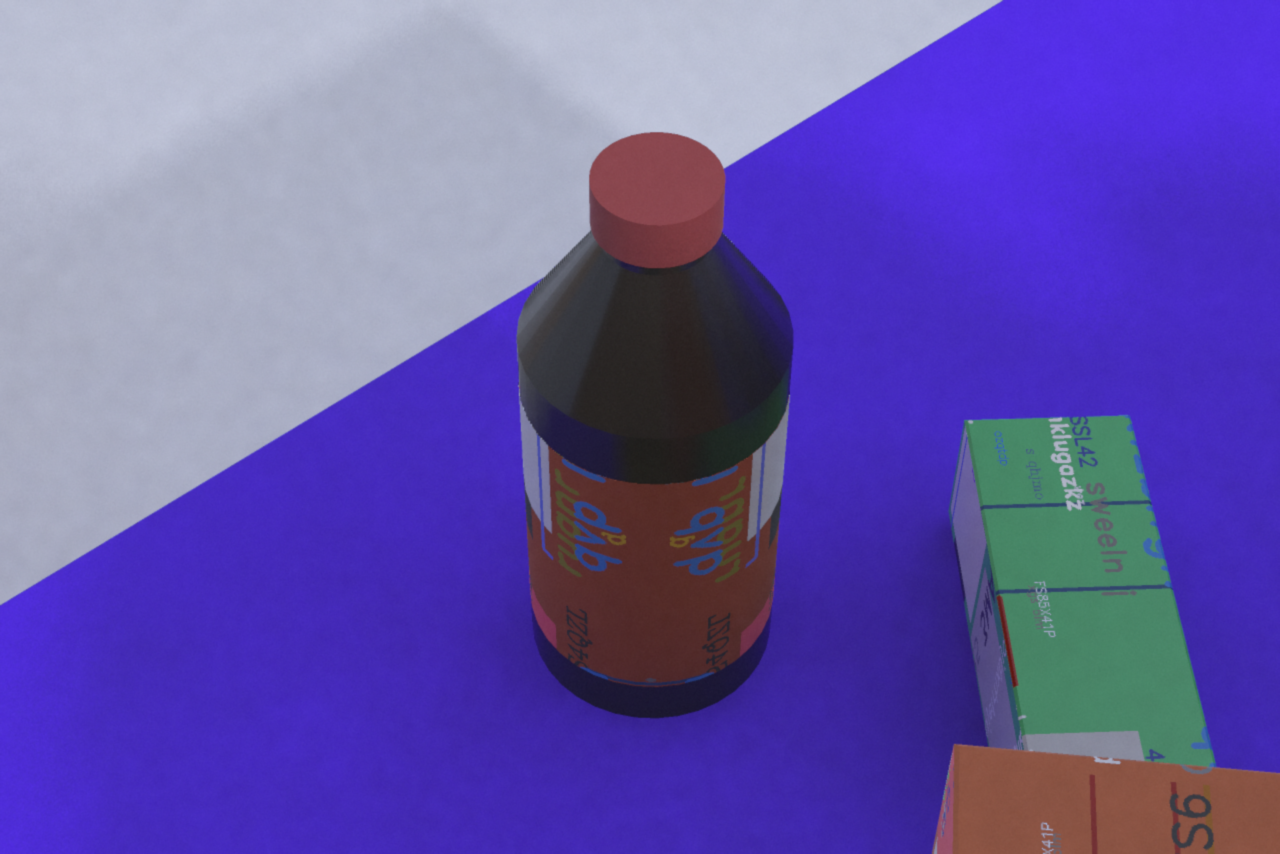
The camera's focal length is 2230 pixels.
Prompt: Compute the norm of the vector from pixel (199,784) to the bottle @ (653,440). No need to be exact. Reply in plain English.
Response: The vector from pixel (199,784) to the bottle @ (653,440) has a length of 6in.

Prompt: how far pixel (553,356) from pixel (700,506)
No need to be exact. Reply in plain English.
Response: The real-world distance between pixel (553,356) and pixel (700,506) is approximately 2in.

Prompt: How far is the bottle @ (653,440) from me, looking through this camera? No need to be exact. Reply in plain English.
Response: The bottle @ (653,440) lies at roughly 20in from the camera.

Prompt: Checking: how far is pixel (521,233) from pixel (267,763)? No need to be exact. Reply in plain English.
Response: Straight-line distance, pixel (521,233) to pixel (267,763): 46in.

